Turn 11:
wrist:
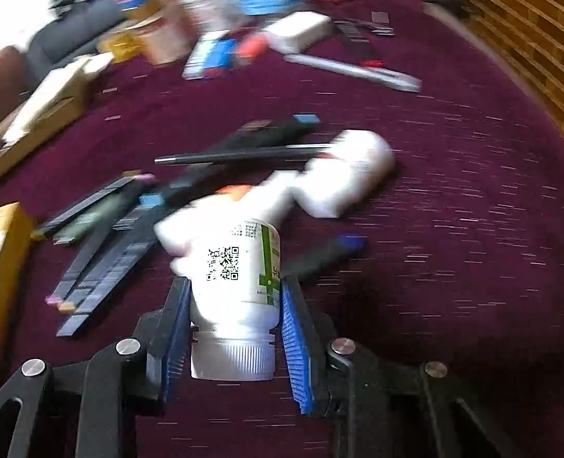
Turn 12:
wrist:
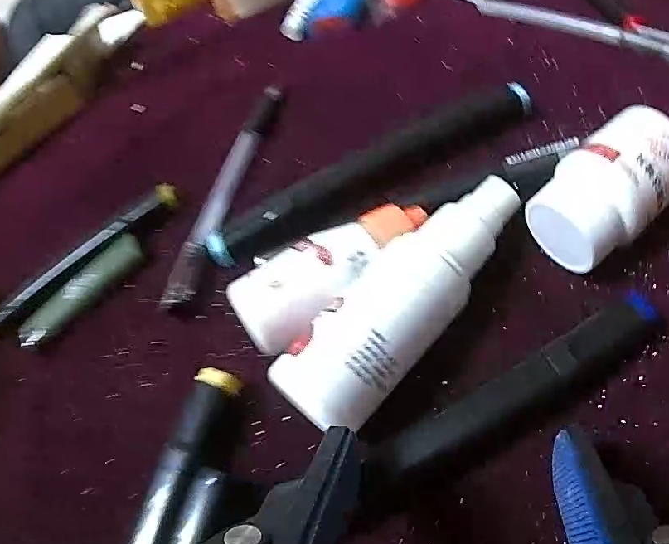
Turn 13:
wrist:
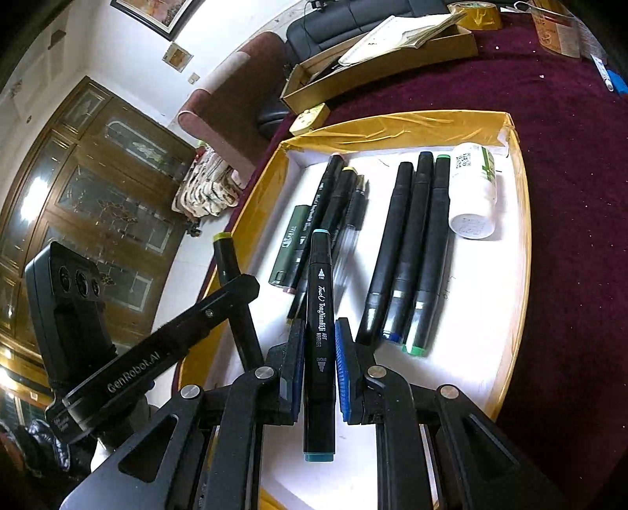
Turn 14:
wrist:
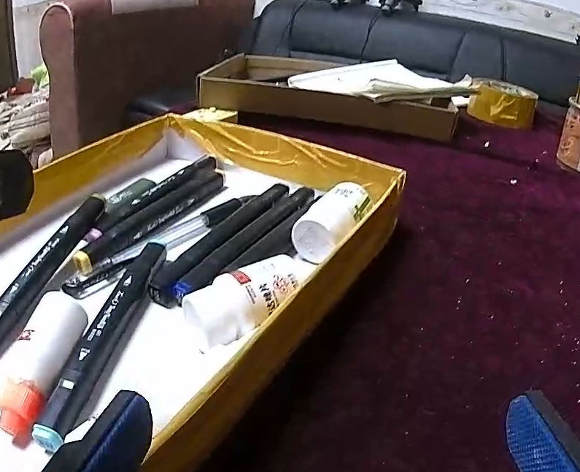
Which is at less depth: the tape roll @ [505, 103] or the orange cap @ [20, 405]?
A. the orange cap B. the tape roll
A.
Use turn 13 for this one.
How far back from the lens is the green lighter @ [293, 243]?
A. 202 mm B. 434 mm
A.
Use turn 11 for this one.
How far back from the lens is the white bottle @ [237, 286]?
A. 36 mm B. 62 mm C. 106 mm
C.
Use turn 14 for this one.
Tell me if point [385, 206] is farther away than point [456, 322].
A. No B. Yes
B.
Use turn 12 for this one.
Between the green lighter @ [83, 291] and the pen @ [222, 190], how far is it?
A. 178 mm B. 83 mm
B.
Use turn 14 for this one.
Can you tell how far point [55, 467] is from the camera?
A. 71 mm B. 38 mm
A.
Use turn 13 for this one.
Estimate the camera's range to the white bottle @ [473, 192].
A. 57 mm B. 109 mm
B.
